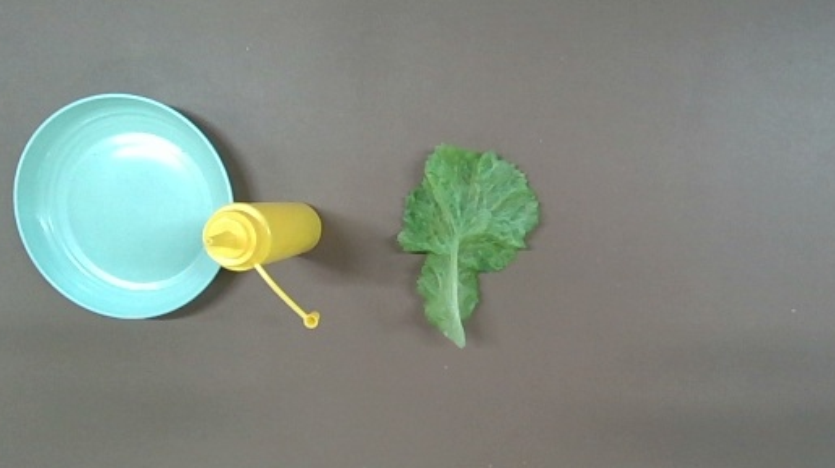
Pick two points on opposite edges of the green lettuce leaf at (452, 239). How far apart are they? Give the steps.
Physical span ≈ 14.1 cm
Edges: (420, 293), (503, 158)
Span in pixels = √((503 − 420)² + (293 − 158)²) = 158 px
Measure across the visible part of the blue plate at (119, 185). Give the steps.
Physical span ≈ 19.7 cm
Edges: (100, 312), (140, 98)
Span in pixels = √((140 − 100)² + (312 − 98)²) = 218 px
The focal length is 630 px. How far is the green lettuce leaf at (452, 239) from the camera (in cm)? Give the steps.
Distance = focal length × physical span / span in pixels = 630 × 14.1 / 158 = 56.2 cm
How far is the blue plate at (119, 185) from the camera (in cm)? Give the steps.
Distance = focal length × physical span / span in pixels = 630 × 19.7 / 218 = 56.9 cm
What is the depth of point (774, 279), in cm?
56.7
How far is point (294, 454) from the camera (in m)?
0.604
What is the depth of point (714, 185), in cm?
55.7
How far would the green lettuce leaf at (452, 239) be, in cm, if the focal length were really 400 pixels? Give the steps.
Distance = focal length × physical span / span in pixels = 400 × 14.1 / 158 = 35.7 cm
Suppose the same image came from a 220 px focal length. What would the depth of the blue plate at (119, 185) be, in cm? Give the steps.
Distance = focal length × physical span / span in pixels = 220 × 19.7 / 218 = 19.9 cm
